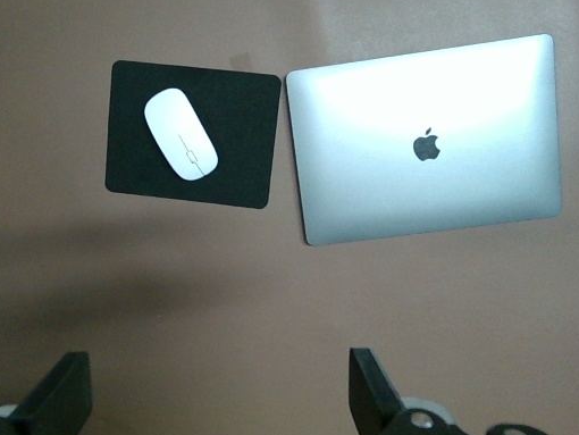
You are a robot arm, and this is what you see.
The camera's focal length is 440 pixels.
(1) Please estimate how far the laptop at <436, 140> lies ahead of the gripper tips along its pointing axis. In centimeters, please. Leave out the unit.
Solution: 35.9
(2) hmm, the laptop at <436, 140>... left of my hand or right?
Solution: right
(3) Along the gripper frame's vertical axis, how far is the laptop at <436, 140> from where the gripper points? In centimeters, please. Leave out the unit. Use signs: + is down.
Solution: -9.3
